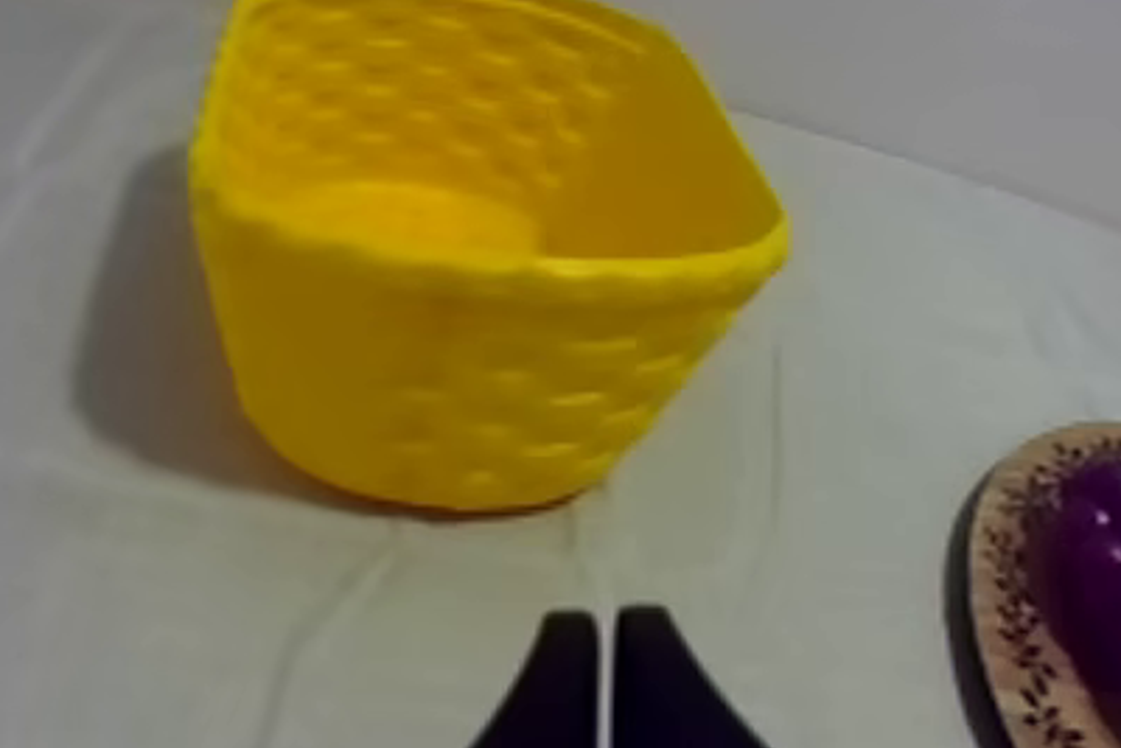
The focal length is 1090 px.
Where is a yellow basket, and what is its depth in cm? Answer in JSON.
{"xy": [489, 219], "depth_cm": 51.5}
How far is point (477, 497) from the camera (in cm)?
36.9
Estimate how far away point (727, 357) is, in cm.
49.3
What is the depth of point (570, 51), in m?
0.475
